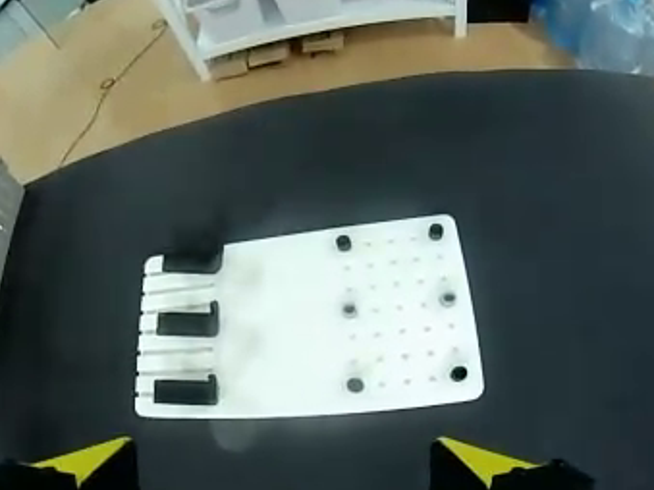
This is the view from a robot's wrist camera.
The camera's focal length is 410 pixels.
From the camera's viewpoint, the farther of point (x=110, y=39) and point (x=238, y=390) is point (x=110, y=39).
Comparing how far point (x=253, y=39) and the board seen at (x=363, y=326) are from the camera, the farther is point (x=253, y=39).
The camera's distance to point (x=110, y=377) comes out to 34.1 cm.
The range from the camera to point (x=282, y=107) is 45.4 cm.
